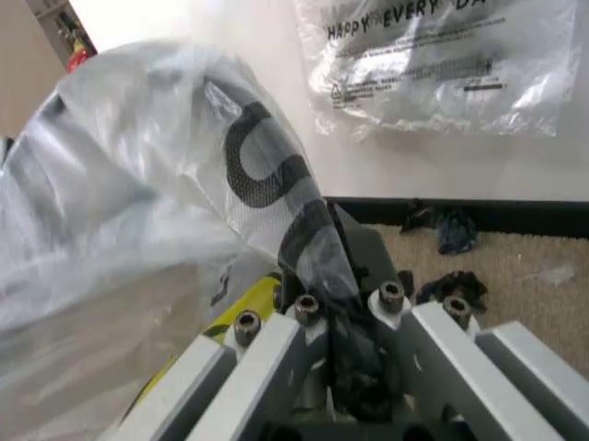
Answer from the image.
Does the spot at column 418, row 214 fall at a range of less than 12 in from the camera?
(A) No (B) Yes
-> (A)
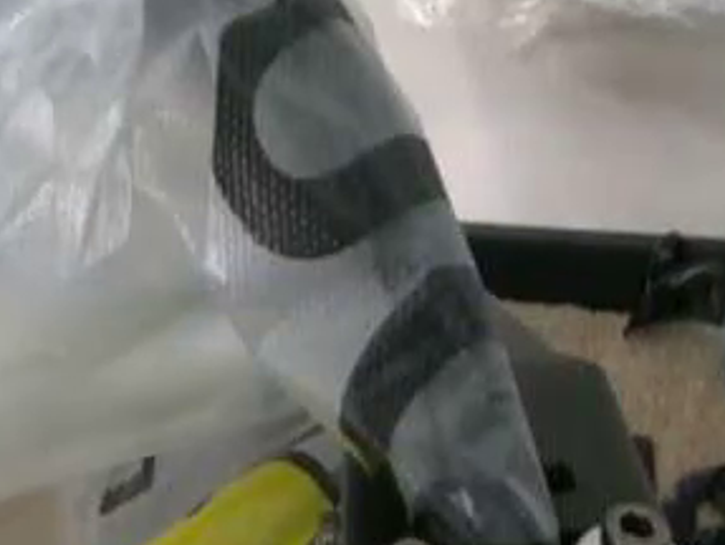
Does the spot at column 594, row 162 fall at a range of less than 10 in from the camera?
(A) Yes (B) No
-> (B)
